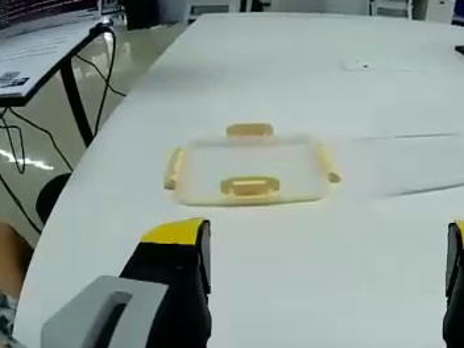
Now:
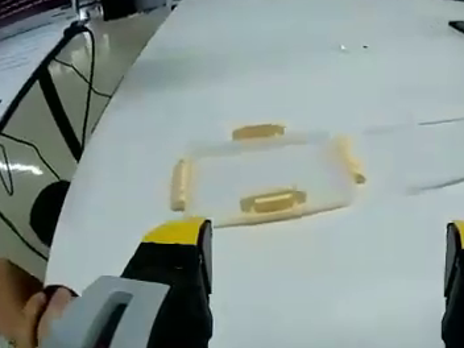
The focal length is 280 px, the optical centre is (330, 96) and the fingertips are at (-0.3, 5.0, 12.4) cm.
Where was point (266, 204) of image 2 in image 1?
[243, 188]
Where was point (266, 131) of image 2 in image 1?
[257, 130]
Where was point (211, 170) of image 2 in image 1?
[202, 158]
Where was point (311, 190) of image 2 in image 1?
[285, 182]
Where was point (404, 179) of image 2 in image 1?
[378, 183]
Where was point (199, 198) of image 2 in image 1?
[189, 181]
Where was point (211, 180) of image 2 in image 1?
[201, 166]
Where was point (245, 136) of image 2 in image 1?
[238, 133]
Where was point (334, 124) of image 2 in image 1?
[323, 131]
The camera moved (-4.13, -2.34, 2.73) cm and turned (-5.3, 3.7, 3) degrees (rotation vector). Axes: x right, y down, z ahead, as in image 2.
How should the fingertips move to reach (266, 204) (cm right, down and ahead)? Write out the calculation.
In image 1: (243, 188)
Lens distortion: large, but it has little effect on this depth
Corrected for the turn = (243, 188) rotated by (5.3, -3.7, -3) degrees = (230, 167)
Shift in y = 167 - 204 = -37 px
Pixels from centre = 167 - 96 = 71 px
Depth = (focal length * move down - pixels from centre * move ahead) / shift = (280 * (-2.34) - 71 * 2.73) / (-37) = (-655.2 - 193.83) / (-37) = -849.03 / (-37) = 22.9 cm
Right of the camera ~ -5.6 cm
Down from the camera ~ 9.6 cm
From the fingertips = (right, down, depth) - fingertips = (-5.6, 9.6, 22.9) - (-0.3, 5.0, 12.4) = (-5.3, 4.6, 10.5) cm
Would closing now pinch that exact spot? no
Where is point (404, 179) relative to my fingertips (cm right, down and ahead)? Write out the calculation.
In image 1: (378, 183)
Lens distortion: small
Corrected for the turn = (378, 183) rotated by (5.3, -3.7, -3) degrees = (362, 153)
Shift in x = 362 - 404 = -42 px
Pixels from centre = 362 - 330 = 32 px
Depth = (focal length * move right - pixels from centre * move ahead) / shift = (280 * (-4.13) - 32 * 2.73) / (-42) = (-1156.4 - 87.36) / (-42) = -1243.76 / (-42) = 29.6 cm
Right of the camera ~ 8.2 cm
Down from the camera ~ 9.3 cm
From the fingertips = (right, down, depth) - fingertips = (8.2, 9.3, 29.6) - (-0.3, 5.0, 12.4) = (8.5, 4.3, 17.2) cm
Would closing now pinch that exact spot? no
